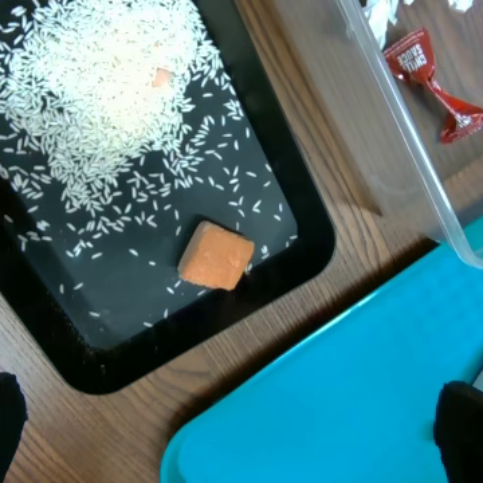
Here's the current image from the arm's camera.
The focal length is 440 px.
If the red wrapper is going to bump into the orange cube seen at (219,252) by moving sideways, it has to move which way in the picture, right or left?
Left.
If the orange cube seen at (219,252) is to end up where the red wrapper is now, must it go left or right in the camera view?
Right.
